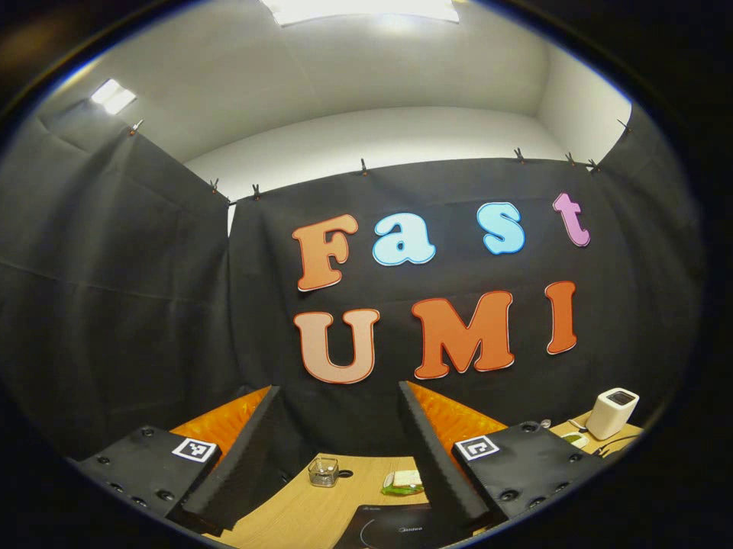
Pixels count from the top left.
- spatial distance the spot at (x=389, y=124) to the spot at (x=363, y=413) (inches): 93.6
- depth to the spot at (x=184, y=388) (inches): 18.6
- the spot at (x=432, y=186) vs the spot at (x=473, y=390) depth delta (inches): 8.4
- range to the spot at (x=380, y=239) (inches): 34.1
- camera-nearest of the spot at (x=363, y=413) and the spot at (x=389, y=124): spot at (x=363, y=413)
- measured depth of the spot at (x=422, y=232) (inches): 32.9
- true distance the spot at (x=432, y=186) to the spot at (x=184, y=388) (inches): 45.6
